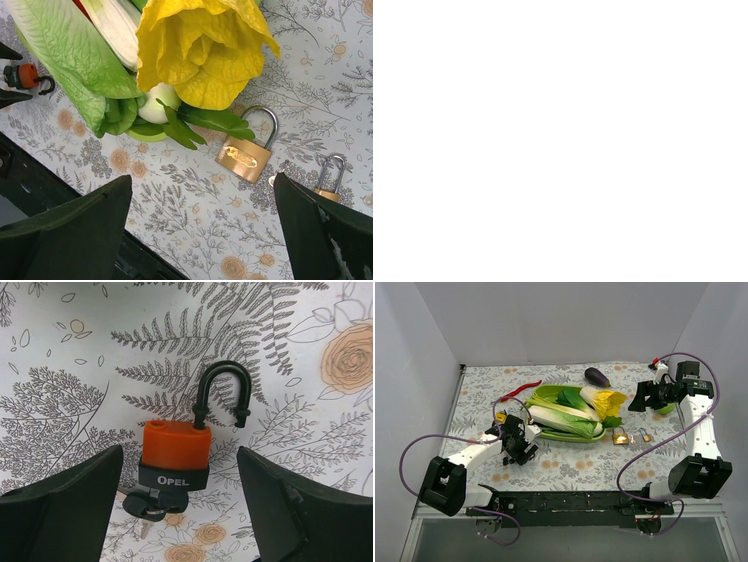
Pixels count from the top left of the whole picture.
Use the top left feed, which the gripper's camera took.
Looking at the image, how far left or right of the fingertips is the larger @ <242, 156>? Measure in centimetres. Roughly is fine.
Right 5 cm.
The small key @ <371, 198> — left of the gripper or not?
No.
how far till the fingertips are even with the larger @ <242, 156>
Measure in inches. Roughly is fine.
5 in.
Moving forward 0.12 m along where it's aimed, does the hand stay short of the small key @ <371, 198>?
No.
